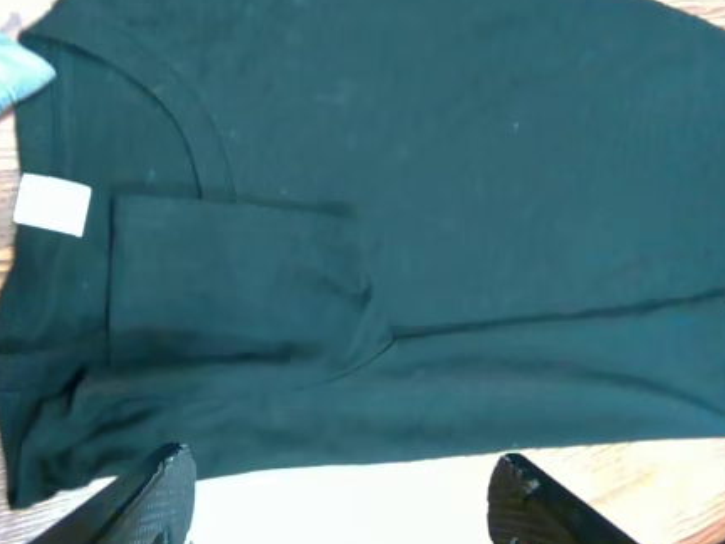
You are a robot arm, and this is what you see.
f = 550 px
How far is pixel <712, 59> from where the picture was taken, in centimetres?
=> 47.1cm
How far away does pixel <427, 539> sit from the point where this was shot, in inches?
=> 15.6in
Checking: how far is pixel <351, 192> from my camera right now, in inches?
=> 14.0in
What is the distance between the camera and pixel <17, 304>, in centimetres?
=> 28.5cm
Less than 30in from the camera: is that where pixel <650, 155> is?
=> Yes
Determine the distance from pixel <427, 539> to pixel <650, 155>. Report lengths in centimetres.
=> 35.2cm
